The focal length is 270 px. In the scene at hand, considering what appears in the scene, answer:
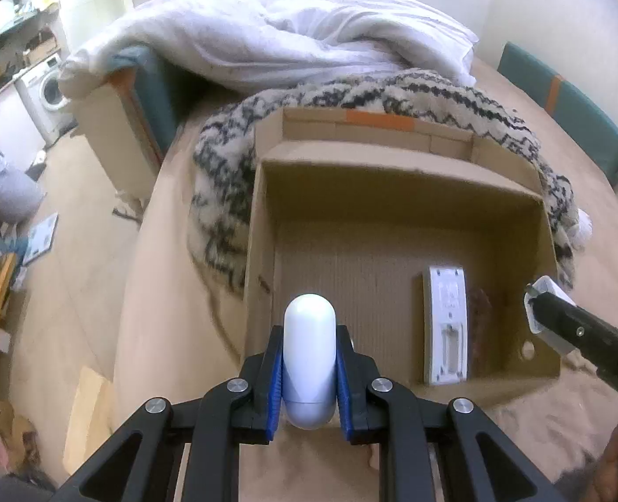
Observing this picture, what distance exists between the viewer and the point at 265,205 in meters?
0.222

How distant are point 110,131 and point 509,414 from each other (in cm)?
99.3

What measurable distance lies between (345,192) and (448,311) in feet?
0.523

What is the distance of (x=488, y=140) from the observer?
30.4 cm

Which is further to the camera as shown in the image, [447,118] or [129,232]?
[129,232]

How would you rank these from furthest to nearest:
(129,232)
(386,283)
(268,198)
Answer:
(129,232), (386,283), (268,198)

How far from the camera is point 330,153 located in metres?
0.227

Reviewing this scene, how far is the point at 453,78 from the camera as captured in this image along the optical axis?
531 mm

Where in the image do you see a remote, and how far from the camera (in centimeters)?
(445, 323), 24.6 centimeters

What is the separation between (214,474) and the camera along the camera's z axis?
4.2 cm

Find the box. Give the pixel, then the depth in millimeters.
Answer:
(400, 192), 232 millimeters

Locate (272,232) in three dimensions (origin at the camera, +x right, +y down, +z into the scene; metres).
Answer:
(-0.036, -0.019, 0.268)

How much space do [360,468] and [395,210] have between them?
0.260 metres

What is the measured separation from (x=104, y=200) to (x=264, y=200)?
4.161ft

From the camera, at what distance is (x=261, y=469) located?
189 millimetres

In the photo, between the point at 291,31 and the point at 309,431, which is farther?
the point at 291,31

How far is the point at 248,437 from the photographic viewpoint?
6.4 cm

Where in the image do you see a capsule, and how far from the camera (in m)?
(309,358), 0.093 m

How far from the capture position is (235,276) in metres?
0.276

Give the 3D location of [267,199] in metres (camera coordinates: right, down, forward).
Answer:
(-0.036, -0.045, 0.230)
